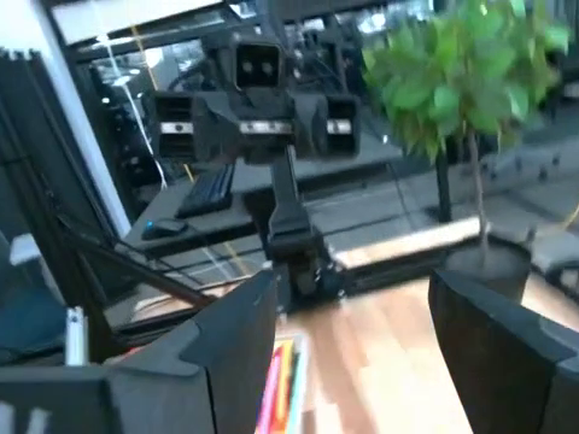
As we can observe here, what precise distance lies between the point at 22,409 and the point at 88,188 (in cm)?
364.7

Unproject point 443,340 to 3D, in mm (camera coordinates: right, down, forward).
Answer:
(38, 30, 94)

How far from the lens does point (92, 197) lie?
10.879 ft

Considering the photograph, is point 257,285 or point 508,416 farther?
point 257,285

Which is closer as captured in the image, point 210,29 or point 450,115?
point 450,115

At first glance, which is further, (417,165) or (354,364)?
(417,165)

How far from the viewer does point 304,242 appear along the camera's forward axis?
2.108ft

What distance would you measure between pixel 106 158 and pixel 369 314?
11.552ft

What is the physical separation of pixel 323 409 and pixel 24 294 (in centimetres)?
189.3

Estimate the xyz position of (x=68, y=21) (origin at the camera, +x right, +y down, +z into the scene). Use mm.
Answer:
(-1869, -1664, 3464)

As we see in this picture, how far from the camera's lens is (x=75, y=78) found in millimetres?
3492

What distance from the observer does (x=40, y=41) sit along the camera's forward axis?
324.9 cm

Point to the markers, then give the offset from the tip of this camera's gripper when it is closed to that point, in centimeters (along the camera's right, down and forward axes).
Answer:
(285, 374), offset (-2.4, 18.4, 39.7)

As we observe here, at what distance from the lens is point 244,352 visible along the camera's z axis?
0.246ft

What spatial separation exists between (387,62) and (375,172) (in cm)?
64.6

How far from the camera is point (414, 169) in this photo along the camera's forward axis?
12.133 feet

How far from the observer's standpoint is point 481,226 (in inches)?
20.68

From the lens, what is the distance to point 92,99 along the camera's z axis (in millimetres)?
3625
